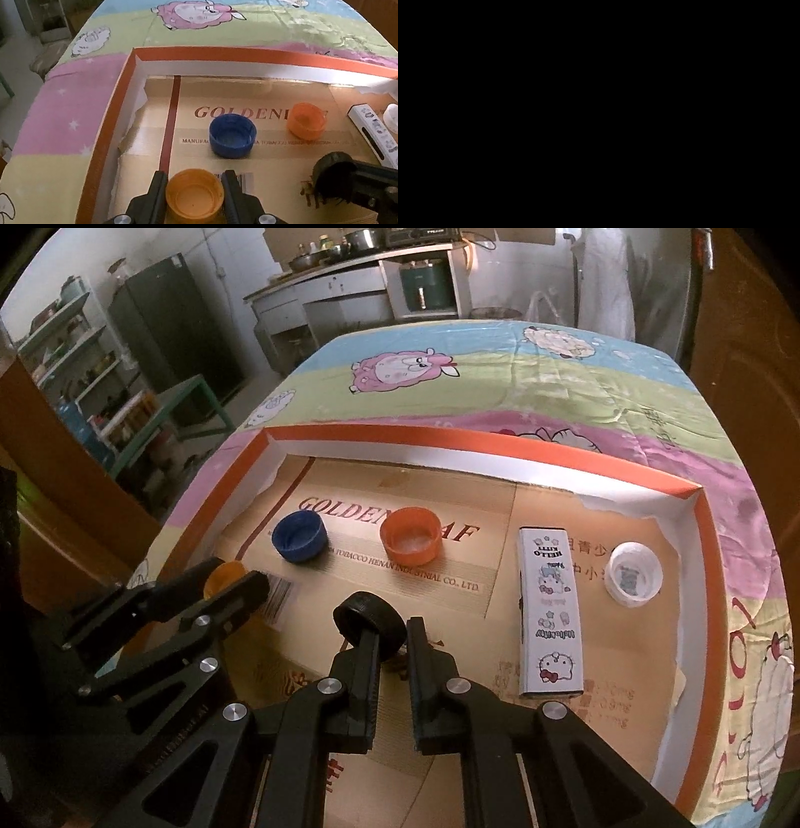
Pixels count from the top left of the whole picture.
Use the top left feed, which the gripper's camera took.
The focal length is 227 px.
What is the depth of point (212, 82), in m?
0.197
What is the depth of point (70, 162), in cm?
14.8
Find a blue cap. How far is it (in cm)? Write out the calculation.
Location: (232, 136)
Endpoints: (232, 113), (232, 159)
Size in pixels = 159 − 113 = 46 px
Physical size ≈ 3.1 cm
Depth = focal length × physical size ÷ size in pixels = 227 × 3.1 ÷ 46 = 15.3 cm
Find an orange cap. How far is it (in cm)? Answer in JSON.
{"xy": [306, 121], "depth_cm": 15.6}
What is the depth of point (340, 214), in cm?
11.6
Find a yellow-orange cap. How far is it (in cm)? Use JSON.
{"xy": [193, 197], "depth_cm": 11.5}
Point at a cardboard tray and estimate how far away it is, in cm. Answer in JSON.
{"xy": [124, 82], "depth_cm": 16.5}
